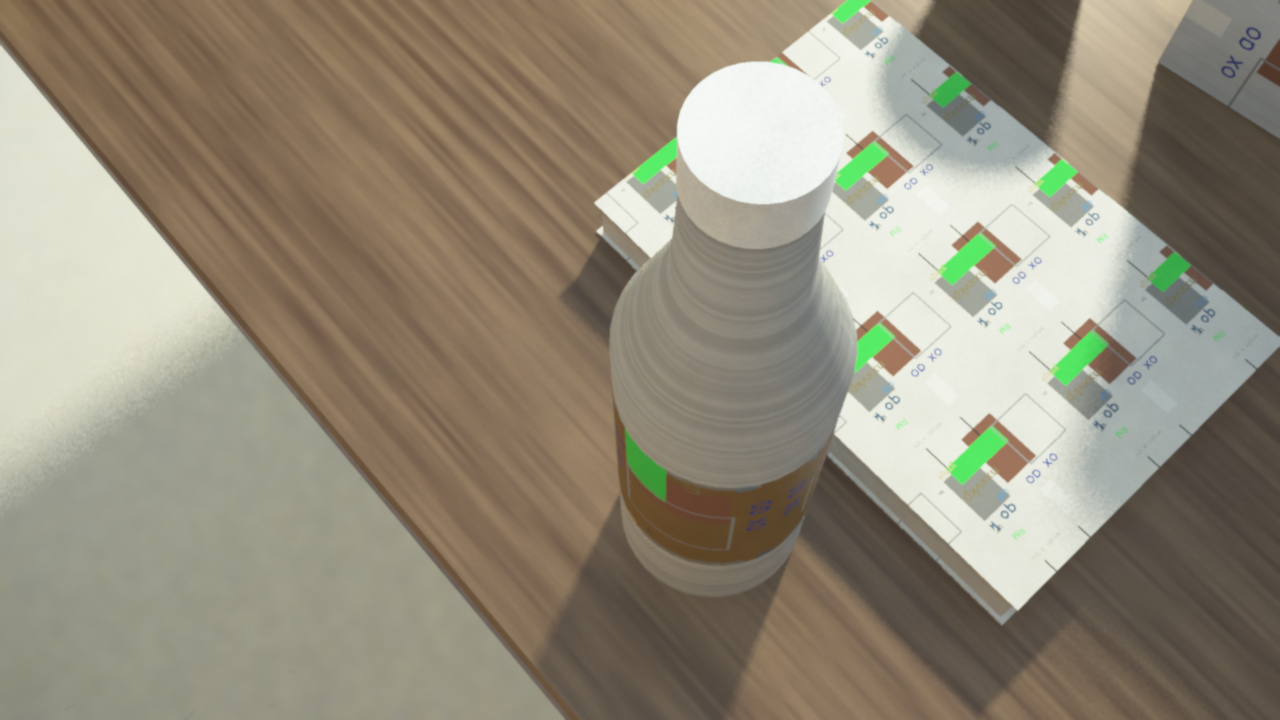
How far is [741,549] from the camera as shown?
0.40 meters

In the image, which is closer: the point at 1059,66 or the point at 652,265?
the point at 652,265

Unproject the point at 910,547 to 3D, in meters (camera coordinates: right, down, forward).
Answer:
(0.089, 0.062, 0.457)

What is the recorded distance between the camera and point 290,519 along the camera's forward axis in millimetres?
1139

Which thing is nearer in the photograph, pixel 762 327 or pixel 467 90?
pixel 762 327

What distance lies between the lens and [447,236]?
1.654 feet

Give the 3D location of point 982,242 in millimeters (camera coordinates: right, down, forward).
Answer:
(118, -40, 477)

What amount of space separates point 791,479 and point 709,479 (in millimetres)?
24

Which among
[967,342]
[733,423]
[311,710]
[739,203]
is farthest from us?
[311,710]

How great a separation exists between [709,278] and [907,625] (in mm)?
211

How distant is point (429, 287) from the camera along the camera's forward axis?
496 millimetres

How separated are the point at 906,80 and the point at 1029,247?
0.255 ft

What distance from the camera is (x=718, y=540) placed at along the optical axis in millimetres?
389

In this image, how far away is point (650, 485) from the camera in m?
0.37

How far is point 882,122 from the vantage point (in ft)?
1.63

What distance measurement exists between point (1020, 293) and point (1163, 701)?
0.14 metres

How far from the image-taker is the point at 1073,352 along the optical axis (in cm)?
46.0
